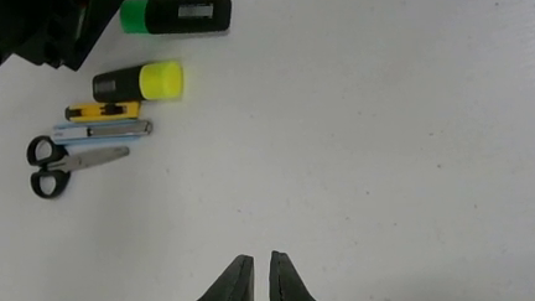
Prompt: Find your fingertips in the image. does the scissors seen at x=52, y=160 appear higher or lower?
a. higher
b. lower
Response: a.

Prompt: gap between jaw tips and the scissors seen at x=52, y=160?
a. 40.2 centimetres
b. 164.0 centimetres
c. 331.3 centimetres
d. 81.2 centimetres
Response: a.

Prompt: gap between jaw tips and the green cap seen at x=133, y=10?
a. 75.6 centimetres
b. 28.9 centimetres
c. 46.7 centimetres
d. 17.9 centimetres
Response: b.

